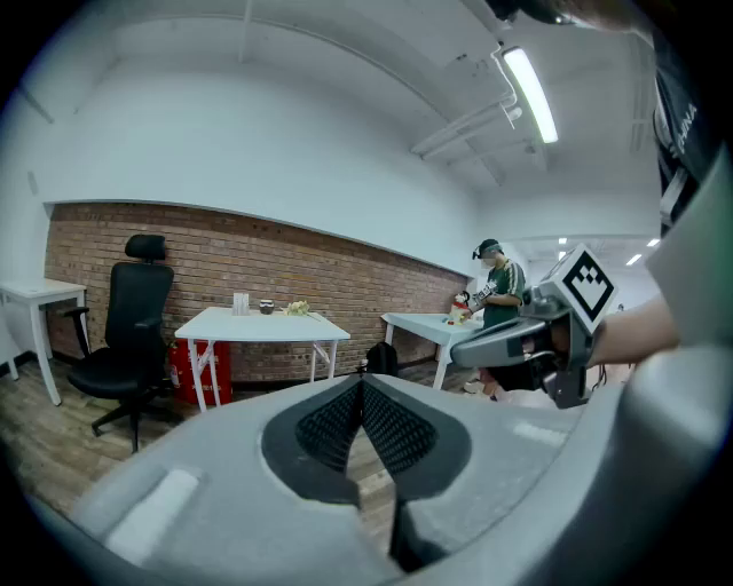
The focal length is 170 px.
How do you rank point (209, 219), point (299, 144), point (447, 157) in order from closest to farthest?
point (209, 219) < point (299, 144) < point (447, 157)

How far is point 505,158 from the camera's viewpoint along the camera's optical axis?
1915mm

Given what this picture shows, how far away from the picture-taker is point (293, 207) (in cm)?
120.3

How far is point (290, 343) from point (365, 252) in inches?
44.26

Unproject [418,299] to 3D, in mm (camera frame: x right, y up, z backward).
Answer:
(704, -110, -2199)

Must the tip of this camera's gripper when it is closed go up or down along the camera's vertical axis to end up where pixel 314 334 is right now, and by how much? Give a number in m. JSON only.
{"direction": "down", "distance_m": 0.162}

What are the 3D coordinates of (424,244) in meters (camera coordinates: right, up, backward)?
(0.726, 0.569, -2.006)

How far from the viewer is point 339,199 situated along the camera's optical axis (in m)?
1.397

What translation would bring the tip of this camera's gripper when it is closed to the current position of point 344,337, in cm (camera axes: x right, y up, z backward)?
(-11.4, -18.5, -76.2)

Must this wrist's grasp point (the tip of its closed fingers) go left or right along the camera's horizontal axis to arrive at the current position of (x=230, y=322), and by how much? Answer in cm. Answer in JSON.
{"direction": "left", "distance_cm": 69.9}

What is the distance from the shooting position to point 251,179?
1.008 meters

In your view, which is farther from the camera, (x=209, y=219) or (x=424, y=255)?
(x=424, y=255)

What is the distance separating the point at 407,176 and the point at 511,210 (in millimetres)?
2136

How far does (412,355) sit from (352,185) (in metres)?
2.151

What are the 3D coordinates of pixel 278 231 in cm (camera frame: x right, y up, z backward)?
(-69.3, 48.0, -127.7)

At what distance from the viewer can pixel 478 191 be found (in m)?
2.790

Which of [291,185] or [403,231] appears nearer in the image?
[291,185]

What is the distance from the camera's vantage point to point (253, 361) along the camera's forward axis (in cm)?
124.2

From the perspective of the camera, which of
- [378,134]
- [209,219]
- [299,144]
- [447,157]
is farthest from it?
[447,157]

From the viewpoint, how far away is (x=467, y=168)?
2251mm

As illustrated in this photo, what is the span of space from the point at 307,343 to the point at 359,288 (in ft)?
2.351

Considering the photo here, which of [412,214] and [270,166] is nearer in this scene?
[270,166]

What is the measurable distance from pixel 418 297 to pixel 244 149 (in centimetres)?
235.4

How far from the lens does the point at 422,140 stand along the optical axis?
175.8cm

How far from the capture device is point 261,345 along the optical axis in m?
1.275

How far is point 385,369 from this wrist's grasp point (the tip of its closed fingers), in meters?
1.669

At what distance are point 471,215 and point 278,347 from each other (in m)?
3.442
